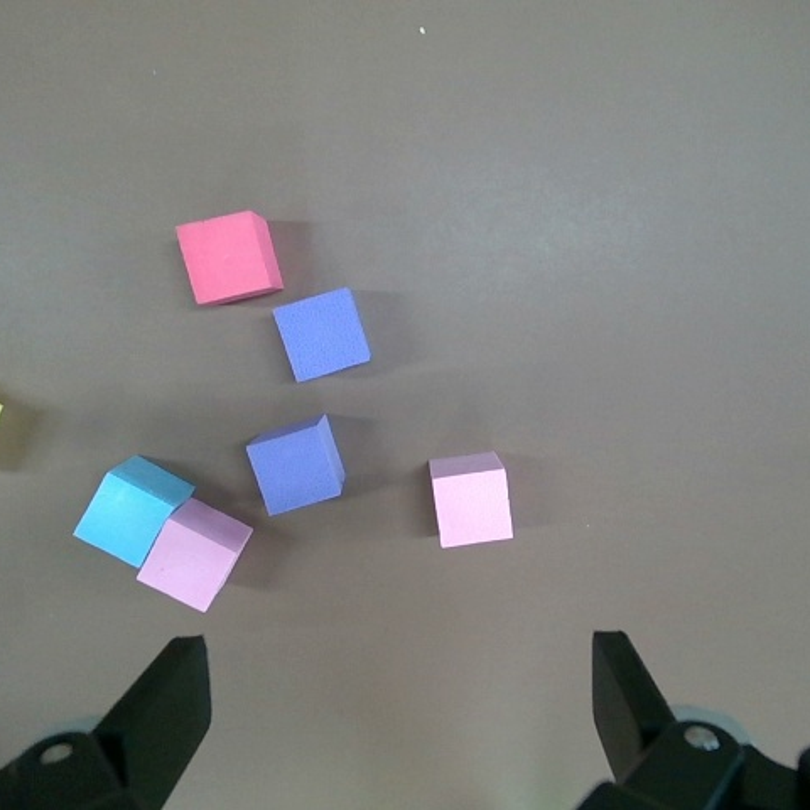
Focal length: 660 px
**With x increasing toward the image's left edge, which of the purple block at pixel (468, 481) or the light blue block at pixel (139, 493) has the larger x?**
The light blue block

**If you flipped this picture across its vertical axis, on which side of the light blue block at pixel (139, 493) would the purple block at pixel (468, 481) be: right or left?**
Left

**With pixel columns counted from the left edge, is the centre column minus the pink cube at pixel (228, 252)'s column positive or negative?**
Positive

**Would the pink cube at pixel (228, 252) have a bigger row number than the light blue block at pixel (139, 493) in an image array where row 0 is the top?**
No

